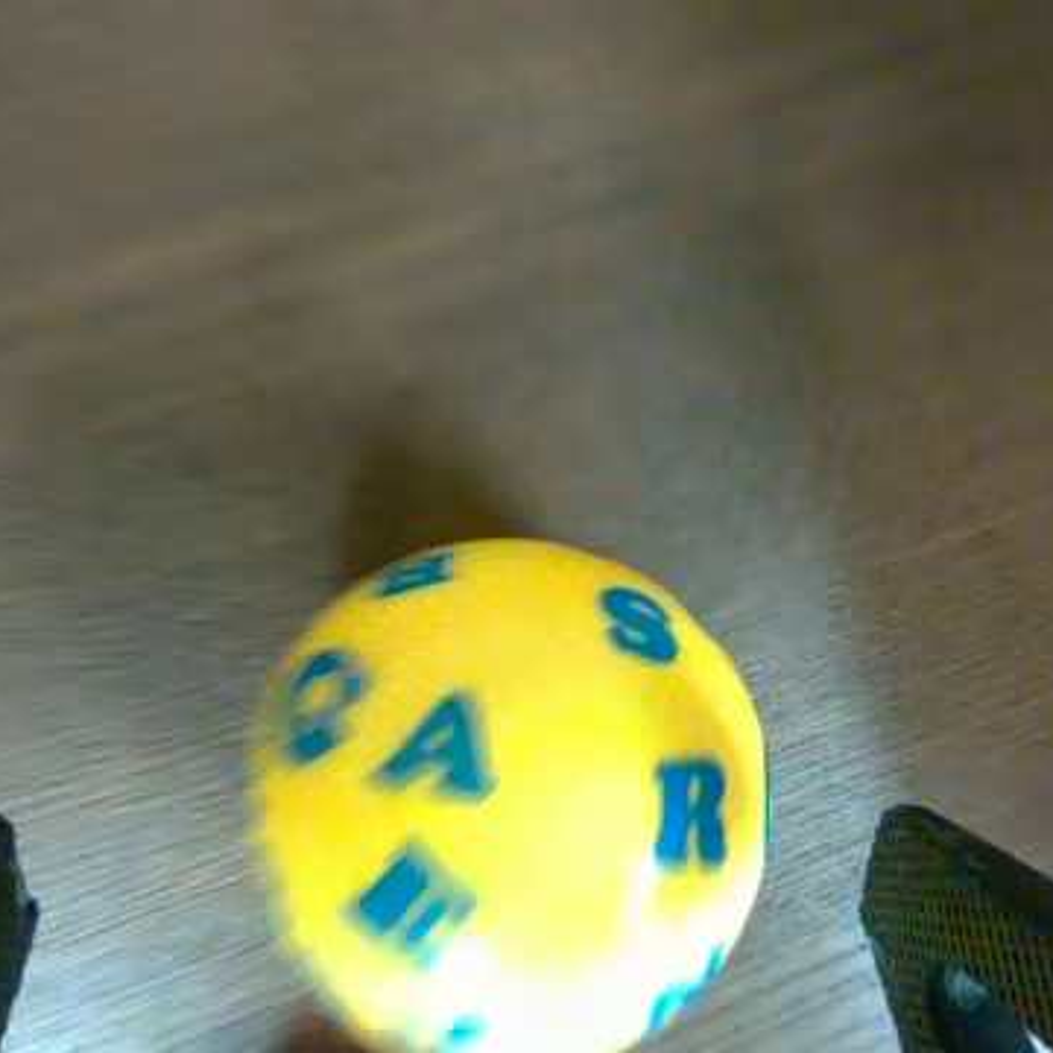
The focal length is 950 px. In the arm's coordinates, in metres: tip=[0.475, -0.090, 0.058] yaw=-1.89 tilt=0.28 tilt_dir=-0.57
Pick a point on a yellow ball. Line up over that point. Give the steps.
Yellow ball: pixel (516, 791)
Where the gripper would land: (450, 856)
Error right in the picture ≈ 0.007 m
Error up in the picture ≈ 0.005 m
Picture right, in the arm's axes = (cos(yaw), sin(yaw)) = (cos(-1.89), sin(-1.89)) = (-0.314, -0.949)
Picture up, in the arm's axes = (-sin(yaw), cos(yaw)) = (0.949, -0.314)
Move = error right × picture right + error up × picture up = 0.007 × (-0.314, -0.949) + 0.005 × (0.949, -0.314) = (0.003, -0.008) m
New position = tip + move = (0.475, -0.090) + (0.003, -0.008) = (0.478, -0.098) m
Distance to move = √(0.003² + (-0.008)²) = 0.009 m
Already lined up (within 0.02 m)? 0.009 < 0.02, so yes
